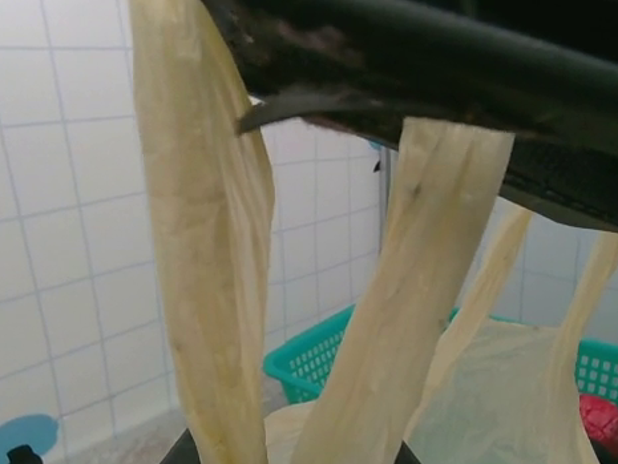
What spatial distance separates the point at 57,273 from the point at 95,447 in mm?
220

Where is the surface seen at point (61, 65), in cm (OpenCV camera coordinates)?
(-25.9, -17.4, 53.2)

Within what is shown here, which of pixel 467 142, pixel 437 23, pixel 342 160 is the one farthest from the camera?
pixel 342 160

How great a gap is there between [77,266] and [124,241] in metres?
0.06

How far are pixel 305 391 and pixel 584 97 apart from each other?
1.648ft

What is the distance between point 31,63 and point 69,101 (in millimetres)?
51

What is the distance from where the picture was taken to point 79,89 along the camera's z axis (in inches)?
21.51

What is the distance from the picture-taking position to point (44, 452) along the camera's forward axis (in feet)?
1.89

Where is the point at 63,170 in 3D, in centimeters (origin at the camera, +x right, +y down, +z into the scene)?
(-26.5, -6.6, 54.7)

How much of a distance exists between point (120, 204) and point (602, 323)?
25.44 inches

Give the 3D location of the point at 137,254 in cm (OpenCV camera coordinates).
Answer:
(-20.8, 2.7, 62.2)

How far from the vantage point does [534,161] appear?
80 mm

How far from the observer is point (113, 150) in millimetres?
582

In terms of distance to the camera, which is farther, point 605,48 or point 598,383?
point 598,383

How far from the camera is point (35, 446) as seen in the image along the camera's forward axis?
56.7cm

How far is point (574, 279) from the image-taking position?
73.3 cm

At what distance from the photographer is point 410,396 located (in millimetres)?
71

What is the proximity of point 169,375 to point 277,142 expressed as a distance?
352 millimetres

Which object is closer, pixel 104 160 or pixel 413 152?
pixel 413 152

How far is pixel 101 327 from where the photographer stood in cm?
60.2

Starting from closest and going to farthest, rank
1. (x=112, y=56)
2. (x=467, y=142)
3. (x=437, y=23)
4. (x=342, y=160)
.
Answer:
(x=437, y=23)
(x=467, y=142)
(x=112, y=56)
(x=342, y=160)

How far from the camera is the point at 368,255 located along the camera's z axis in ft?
3.02

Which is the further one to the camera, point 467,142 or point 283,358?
point 283,358
